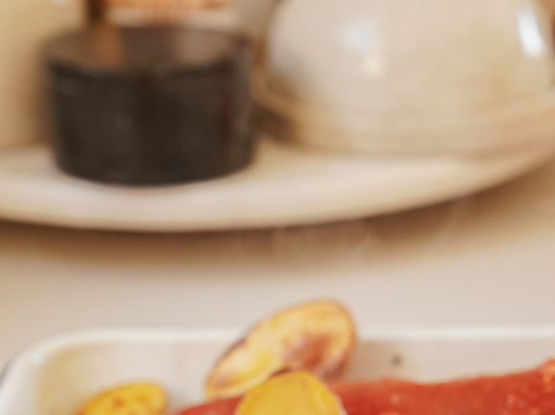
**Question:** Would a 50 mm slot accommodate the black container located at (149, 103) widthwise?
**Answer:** nope

